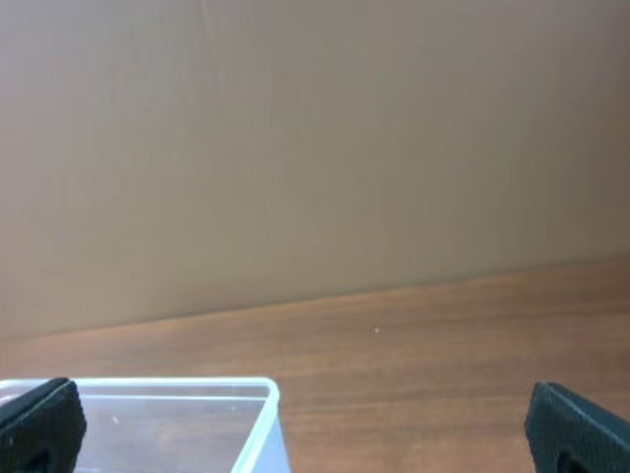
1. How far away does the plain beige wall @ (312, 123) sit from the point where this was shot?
0.589 m
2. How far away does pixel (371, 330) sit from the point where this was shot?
0.561 m
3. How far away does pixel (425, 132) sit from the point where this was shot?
0.574 m
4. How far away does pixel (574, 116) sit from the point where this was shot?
0.546 m
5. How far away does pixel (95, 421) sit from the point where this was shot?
0.405 m
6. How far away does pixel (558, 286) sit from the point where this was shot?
0.560 m
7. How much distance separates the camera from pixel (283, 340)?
0.587 m
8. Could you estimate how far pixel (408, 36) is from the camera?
0.535 m
